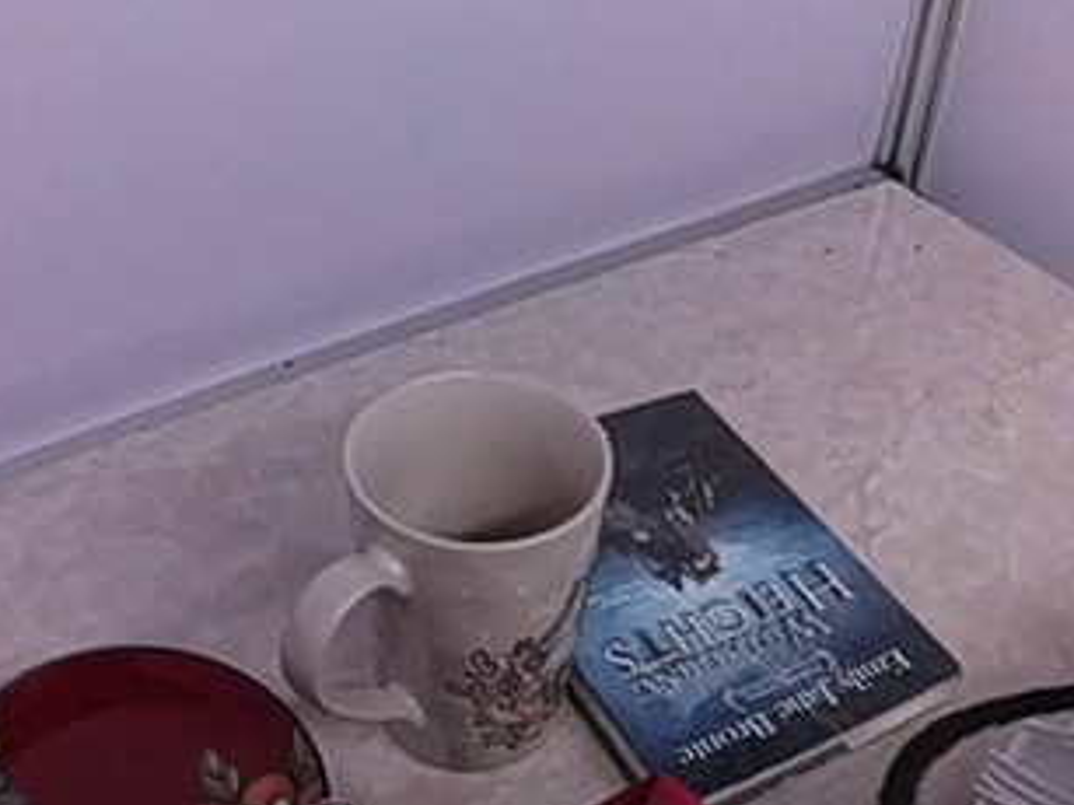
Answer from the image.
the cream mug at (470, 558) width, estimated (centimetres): 8.3
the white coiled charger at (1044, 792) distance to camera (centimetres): 44.0
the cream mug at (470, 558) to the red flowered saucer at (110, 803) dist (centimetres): 18.9
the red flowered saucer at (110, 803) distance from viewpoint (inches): 16.3
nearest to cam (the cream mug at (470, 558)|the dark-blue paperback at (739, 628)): cream mug
